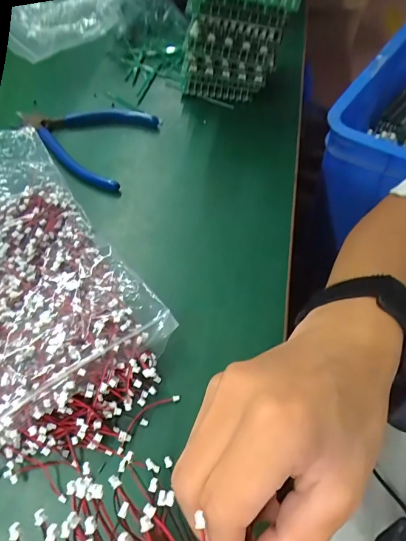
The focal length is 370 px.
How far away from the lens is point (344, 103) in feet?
2.05

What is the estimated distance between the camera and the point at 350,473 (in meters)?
0.15

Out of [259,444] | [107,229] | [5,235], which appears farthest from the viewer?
[107,229]

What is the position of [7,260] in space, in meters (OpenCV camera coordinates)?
(-0.156, -0.008, 0.298)

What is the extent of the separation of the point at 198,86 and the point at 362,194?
11.75 inches

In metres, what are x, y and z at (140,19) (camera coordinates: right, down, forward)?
(-0.081, -0.322, 0.479)

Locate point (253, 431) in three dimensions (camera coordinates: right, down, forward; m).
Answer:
(0.018, 0.058, 0.134)

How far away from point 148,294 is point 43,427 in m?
0.11

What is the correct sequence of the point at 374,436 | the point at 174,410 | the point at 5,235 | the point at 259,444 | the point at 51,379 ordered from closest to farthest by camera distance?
the point at 259,444 < the point at 374,436 < the point at 51,379 < the point at 174,410 < the point at 5,235

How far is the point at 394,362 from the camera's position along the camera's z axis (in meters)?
0.18

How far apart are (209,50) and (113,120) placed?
0.12 metres

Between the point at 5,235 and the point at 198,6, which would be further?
the point at 198,6

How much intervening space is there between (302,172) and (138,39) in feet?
1.49

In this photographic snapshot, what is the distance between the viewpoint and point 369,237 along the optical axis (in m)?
0.37

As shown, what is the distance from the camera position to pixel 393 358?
0.600 ft

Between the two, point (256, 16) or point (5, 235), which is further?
point (256, 16)

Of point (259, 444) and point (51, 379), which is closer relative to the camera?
point (259, 444)

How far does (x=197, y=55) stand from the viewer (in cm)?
39.0

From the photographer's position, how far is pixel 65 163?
365mm

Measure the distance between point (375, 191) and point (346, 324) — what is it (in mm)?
416

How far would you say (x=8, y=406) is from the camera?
22.6 cm

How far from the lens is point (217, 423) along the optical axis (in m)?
0.15

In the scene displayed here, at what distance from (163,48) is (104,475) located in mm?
485
